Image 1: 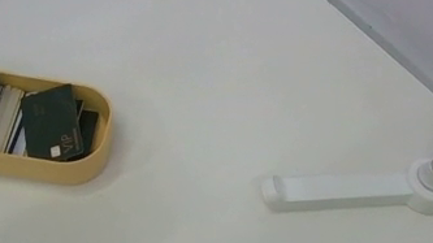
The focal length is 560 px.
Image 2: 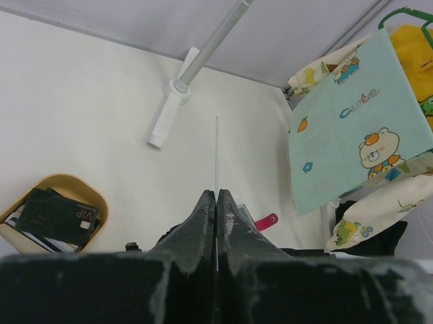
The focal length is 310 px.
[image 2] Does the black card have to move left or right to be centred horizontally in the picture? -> Right.
